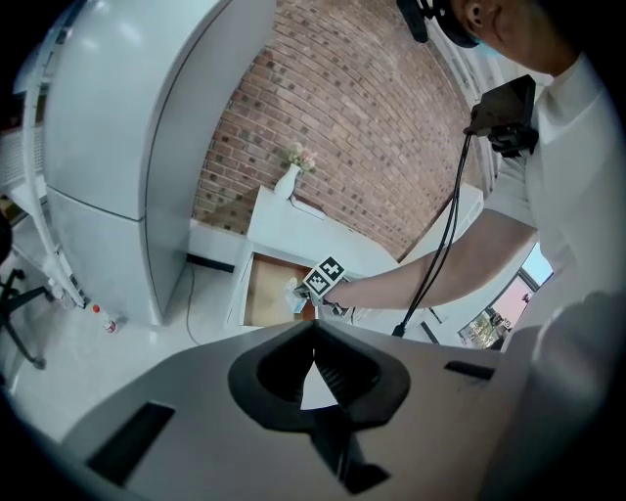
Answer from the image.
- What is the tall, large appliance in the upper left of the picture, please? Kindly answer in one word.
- Refrigerator
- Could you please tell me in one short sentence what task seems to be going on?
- Someone seems to be reaching into or handling something at an open drawer.
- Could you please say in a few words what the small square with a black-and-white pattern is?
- A printed fiducial marker
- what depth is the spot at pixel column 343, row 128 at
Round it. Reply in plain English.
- The camera depth at the spot at pixel column 343, row 128 is 82 cm.
